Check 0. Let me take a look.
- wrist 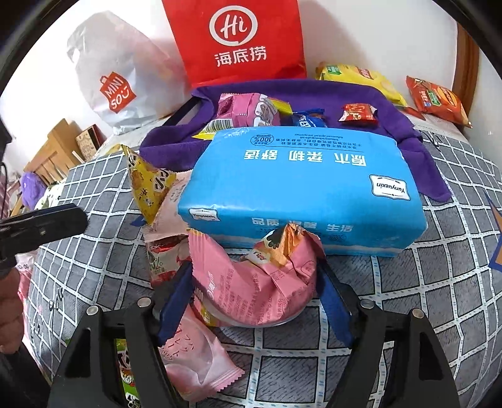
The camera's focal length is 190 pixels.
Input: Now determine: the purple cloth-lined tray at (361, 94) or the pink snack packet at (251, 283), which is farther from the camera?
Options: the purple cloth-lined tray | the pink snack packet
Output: the purple cloth-lined tray
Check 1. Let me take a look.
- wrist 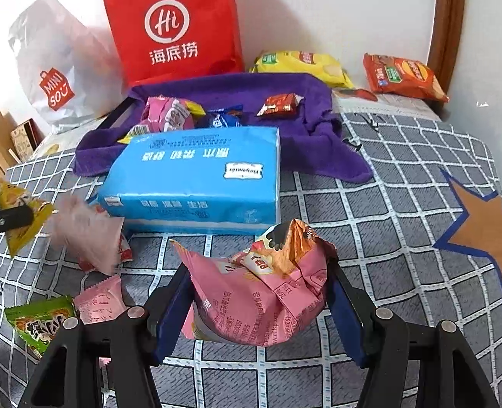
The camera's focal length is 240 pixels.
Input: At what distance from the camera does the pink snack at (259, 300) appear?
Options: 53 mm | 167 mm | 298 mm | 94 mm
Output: 94 mm
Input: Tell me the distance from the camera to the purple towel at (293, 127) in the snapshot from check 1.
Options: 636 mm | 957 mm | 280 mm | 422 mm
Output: 280 mm
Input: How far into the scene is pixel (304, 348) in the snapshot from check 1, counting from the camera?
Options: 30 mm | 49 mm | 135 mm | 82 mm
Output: 135 mm
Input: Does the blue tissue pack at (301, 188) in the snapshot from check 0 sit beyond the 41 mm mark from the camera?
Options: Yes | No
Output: Yes
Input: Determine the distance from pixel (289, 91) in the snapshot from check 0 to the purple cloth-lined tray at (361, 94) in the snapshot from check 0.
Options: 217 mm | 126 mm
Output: 126 mm
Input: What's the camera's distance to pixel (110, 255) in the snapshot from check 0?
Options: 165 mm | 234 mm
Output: 165 mm
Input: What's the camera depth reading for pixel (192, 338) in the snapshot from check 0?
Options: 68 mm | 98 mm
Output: 98 mm
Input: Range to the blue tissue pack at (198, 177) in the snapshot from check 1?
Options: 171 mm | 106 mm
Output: 171 mm
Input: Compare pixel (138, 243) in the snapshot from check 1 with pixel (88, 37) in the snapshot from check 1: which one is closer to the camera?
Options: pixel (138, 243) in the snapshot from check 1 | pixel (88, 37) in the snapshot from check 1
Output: pixel (138, 243) in the snapshot from check 1
